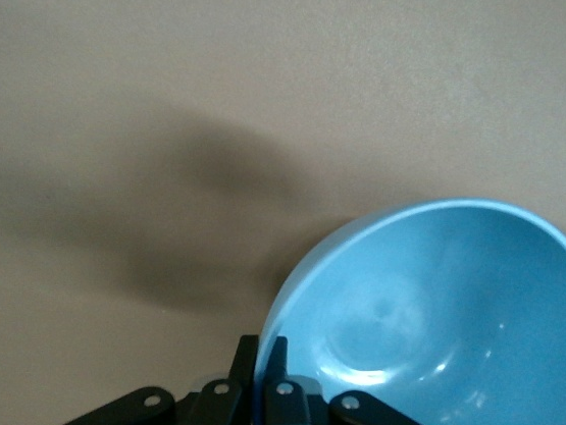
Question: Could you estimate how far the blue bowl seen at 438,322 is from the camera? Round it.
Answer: ~7 in

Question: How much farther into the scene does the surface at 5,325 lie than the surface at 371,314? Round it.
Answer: ~3 in

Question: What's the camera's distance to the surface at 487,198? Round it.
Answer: ~12 in

